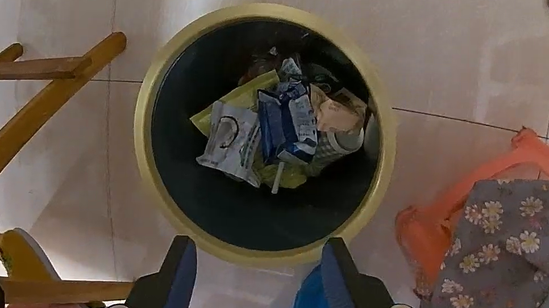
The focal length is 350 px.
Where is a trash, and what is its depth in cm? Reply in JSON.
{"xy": [235, 135], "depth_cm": 41.1}
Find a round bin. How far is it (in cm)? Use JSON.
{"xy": [237, 222], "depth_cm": 38.5}
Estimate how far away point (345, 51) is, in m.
0.260
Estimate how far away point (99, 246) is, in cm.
72.3
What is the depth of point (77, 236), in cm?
73.7
